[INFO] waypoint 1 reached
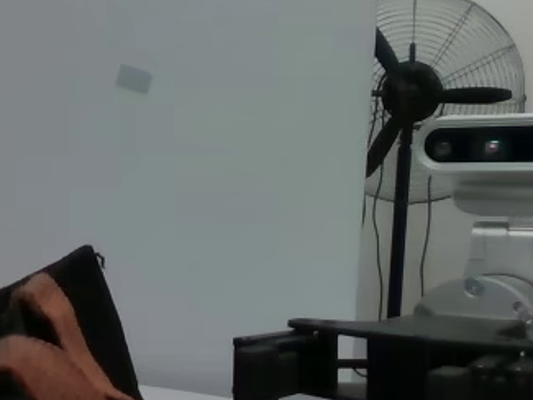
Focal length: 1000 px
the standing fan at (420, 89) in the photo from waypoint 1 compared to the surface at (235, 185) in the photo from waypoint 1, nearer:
The surface at (235, 185) in the photo from waypoint 1.
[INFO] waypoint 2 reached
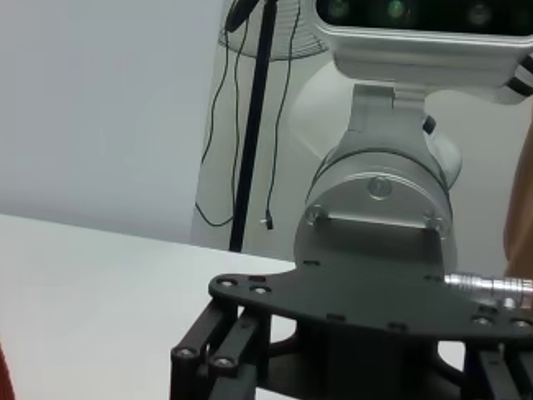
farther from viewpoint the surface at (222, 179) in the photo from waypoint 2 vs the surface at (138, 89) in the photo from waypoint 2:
The surface at (222, 179) in the photo from waypoint 2.
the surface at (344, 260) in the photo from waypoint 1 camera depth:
85.1 cm.
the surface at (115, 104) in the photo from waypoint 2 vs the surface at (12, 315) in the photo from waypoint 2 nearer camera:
The surface at (12, 315) in the photo from waypoint 2.
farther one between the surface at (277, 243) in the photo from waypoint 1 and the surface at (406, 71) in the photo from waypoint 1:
The surface at (406, 71) in the photo from waypoint 1.
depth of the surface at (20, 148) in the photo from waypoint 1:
87.9 cm.
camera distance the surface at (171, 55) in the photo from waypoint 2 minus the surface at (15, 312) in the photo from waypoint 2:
16.8 cm.
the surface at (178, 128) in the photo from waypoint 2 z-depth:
80.6 cm.
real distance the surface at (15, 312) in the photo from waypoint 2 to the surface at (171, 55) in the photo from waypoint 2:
26.5 cm.
